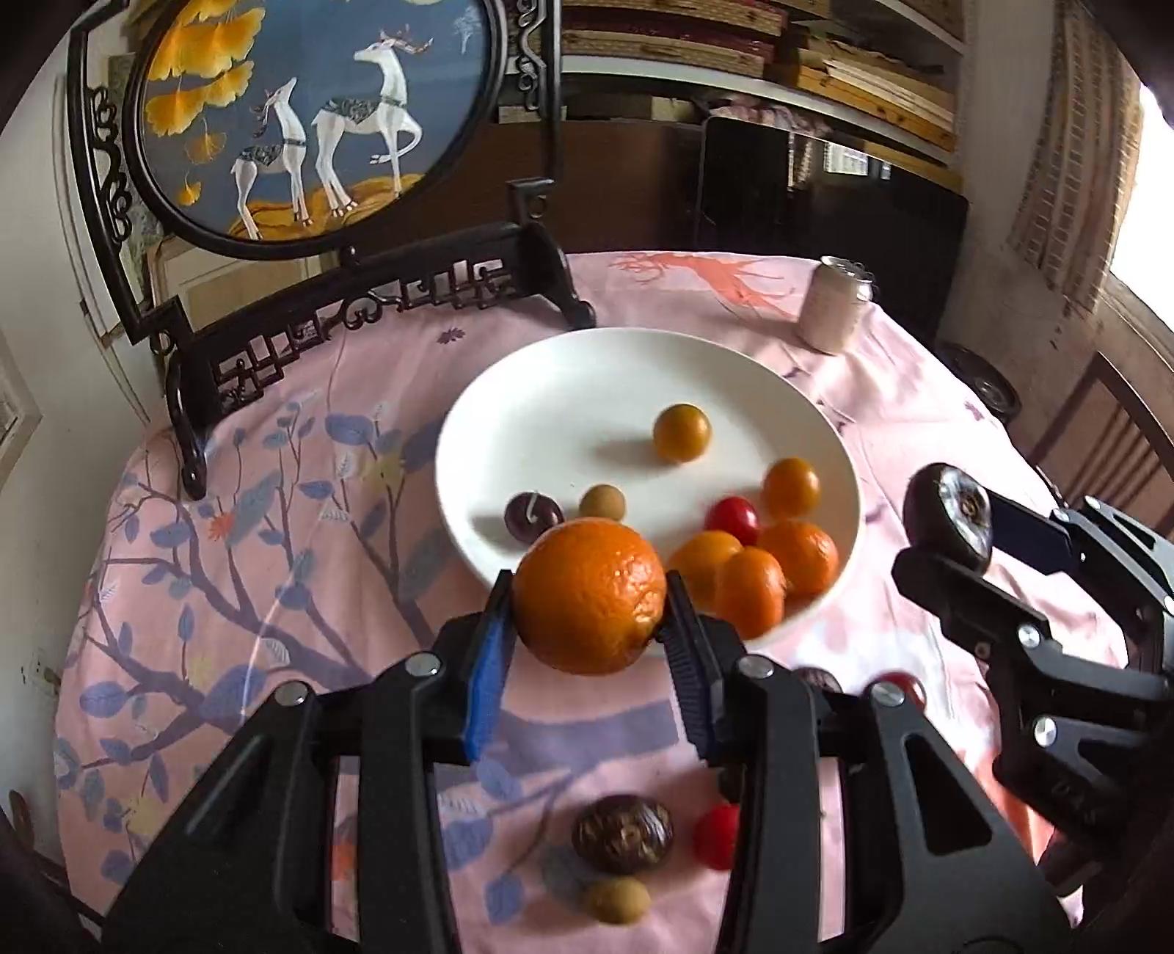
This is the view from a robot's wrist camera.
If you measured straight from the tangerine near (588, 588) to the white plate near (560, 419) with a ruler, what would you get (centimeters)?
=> 21.6 cm
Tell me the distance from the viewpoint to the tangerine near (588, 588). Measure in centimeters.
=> 9.7 cm
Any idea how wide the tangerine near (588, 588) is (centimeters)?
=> 3.5 cm
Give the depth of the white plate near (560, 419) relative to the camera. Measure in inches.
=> 12.0 in
